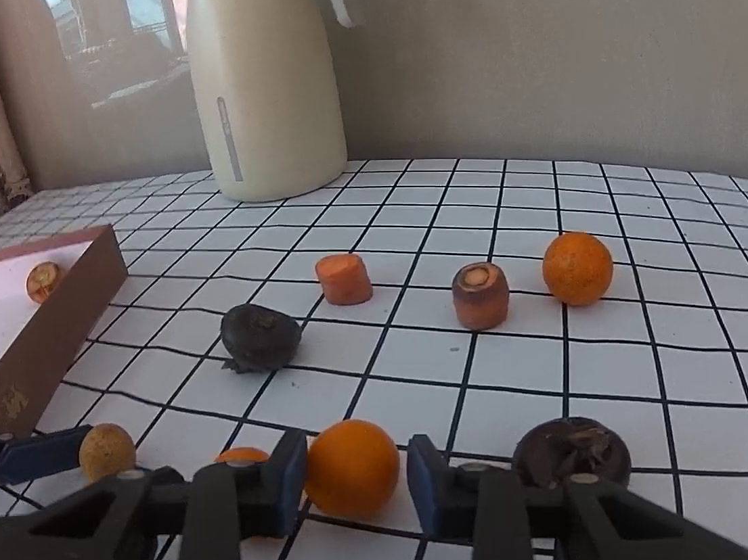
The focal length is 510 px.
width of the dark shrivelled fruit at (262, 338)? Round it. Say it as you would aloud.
four centimetres
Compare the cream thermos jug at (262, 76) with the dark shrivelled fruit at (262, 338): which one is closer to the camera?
the dark shrivelled fruit
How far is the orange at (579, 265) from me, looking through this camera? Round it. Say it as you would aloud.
twenty-four centimetres
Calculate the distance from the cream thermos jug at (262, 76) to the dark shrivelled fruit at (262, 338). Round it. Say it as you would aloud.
twenty-six centimetres
